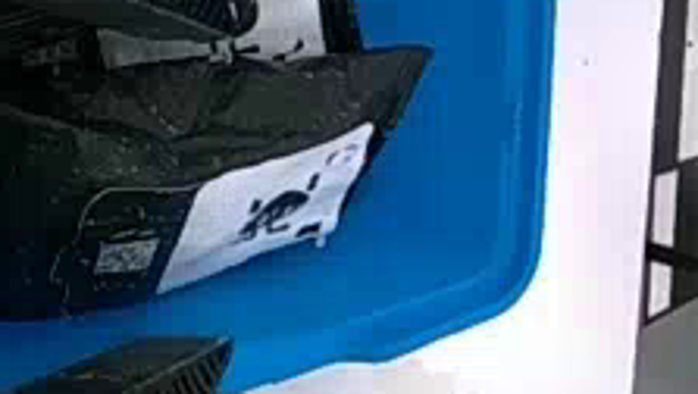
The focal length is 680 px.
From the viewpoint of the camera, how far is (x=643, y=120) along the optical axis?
383mm

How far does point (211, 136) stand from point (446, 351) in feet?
0.640

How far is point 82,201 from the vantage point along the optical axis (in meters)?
0.164

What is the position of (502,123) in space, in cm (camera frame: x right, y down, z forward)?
(5.4, -2.6, 23.5)

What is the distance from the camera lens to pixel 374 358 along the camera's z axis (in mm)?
213

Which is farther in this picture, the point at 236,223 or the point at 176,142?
the point at 236,223

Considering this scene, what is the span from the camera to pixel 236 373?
198 mm

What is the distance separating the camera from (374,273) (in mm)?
242

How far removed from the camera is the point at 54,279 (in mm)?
182

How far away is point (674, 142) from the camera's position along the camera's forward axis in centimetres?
169.1

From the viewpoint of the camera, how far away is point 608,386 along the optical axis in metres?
0.417

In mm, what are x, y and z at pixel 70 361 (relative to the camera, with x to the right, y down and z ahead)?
(-73, 44, 194)

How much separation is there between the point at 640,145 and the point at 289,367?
0.905 feet

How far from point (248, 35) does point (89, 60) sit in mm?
45

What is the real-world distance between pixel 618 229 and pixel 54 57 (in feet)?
1.037

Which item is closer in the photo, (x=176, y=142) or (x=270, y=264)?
(x=176, y=142)

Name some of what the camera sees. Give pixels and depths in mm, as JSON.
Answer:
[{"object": "black packet", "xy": [54, 179], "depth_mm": 159}]

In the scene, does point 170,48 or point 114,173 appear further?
point 170,48
